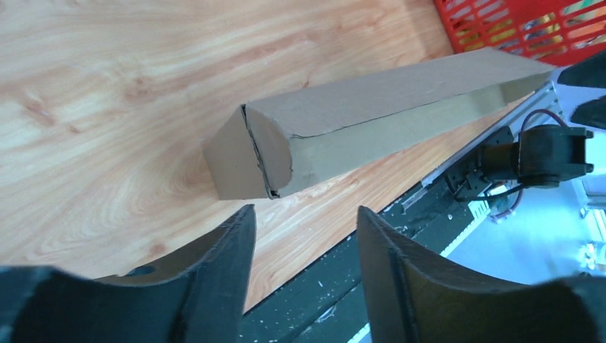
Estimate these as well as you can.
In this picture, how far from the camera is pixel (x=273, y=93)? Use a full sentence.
Pixel (x=273, y=93) appears at a camera distance of 39.0 centimeters.

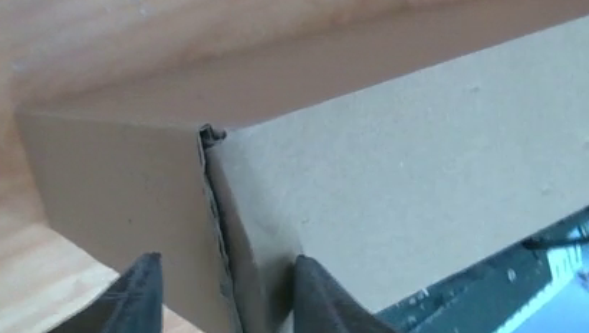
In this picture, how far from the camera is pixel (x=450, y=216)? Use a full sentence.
Pixel (x=450, y=216) appears at a camera distance of 18.0 centimeters.

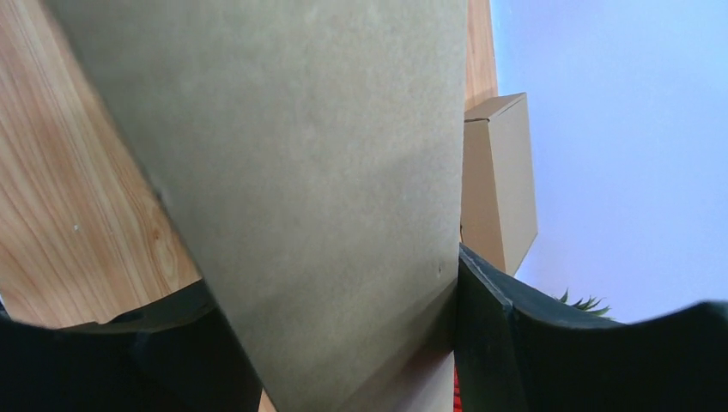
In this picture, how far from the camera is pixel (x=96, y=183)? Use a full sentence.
Pixel (x=96, y=183) appears at a camera distance of 20.1 centimeters.

